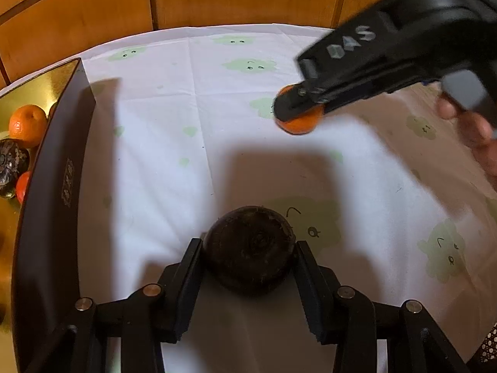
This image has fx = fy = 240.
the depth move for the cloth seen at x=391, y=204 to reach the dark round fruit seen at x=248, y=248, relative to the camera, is closer
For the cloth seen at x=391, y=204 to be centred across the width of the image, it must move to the left.
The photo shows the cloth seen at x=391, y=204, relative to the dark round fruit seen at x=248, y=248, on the right.
